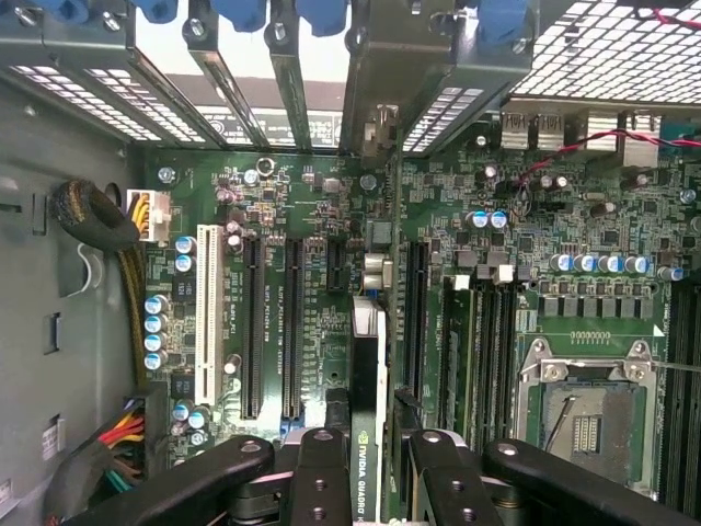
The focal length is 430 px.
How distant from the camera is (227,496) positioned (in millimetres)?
91

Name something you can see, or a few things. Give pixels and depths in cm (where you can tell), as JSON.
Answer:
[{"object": "green motherboard", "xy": [317, 219], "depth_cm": 21.7}, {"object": "gpu", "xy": [368, 340]}, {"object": "CPU socket", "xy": [582, 407], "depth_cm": 22.7}]

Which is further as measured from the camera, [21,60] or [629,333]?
[629,333]

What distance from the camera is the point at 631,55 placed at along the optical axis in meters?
0.14

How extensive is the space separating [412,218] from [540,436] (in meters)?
0.13

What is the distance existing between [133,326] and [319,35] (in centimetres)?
16.7

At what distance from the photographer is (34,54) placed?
11.0cm

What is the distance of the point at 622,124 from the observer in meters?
0.19

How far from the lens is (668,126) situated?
0.21 meters

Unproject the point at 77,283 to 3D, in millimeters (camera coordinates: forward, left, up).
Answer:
(170, 108, -6)

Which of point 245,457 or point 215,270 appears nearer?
point 245,457

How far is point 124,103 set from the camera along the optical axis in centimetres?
14.8

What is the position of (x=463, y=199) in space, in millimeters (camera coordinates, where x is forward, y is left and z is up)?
(221, -59, 35)

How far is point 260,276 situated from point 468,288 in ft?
0.33

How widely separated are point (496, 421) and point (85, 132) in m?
0.23

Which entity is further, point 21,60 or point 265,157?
point 265,157

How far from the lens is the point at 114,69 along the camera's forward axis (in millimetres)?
119

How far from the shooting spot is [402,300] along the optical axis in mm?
219
